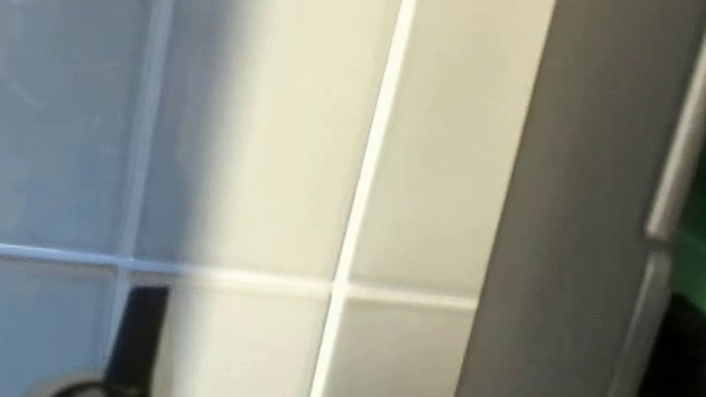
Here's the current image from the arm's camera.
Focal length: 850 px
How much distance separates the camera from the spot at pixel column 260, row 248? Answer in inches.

roughly 15.5 in

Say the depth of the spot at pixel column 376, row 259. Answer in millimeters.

roughly 415 mm

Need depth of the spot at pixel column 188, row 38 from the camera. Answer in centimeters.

roughly 35.3 cm

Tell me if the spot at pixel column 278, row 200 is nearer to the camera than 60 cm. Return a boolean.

true

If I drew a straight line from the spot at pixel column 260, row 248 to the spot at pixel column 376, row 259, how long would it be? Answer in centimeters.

roughly 5.8 cm

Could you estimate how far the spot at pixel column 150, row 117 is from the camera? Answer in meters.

roughly 0.356 m

